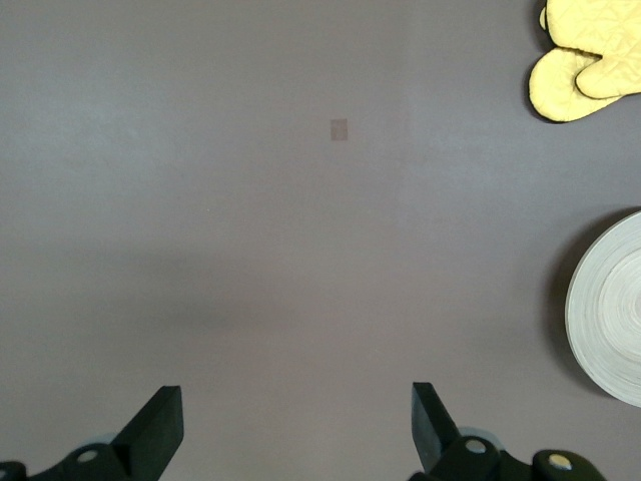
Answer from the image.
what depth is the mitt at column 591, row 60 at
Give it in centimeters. 53.0 centimeters.
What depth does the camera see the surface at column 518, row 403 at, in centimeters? 59.7 centimeters.
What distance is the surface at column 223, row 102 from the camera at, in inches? 21.8 inches.
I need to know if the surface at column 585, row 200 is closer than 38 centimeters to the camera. No.
